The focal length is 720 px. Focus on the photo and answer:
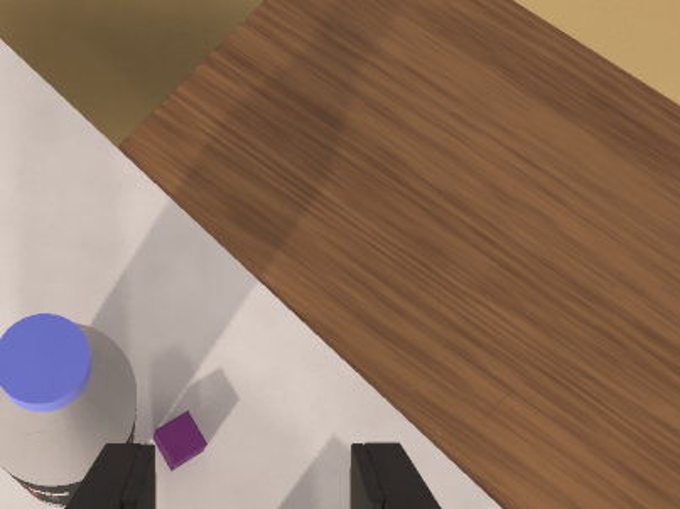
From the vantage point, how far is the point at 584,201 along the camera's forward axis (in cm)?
56.7

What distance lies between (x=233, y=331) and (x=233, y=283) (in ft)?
0.104

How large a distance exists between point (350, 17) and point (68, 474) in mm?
435

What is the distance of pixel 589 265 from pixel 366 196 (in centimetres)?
17.1

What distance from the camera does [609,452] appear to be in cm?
48.7

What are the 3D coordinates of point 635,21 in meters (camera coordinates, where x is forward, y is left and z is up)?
(1.799, -0.711, 0.569)

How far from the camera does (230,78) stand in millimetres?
526

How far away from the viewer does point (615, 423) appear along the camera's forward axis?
1.629 ft

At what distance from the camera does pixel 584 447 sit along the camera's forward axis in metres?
0.484

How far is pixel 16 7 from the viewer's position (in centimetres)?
134.7

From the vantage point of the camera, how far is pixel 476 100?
581 millimetres

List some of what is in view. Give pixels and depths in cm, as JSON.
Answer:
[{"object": "block", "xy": [179, 440], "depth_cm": 38.5}, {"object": "bottle", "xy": [48, 381], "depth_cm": 22.3}]

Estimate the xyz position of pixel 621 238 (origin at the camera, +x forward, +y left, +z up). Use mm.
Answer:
(562, -210, 13)

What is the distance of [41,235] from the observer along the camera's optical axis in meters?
0.436
